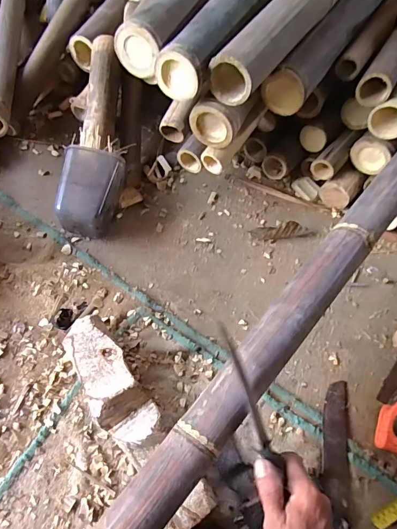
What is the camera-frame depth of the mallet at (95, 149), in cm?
74.7
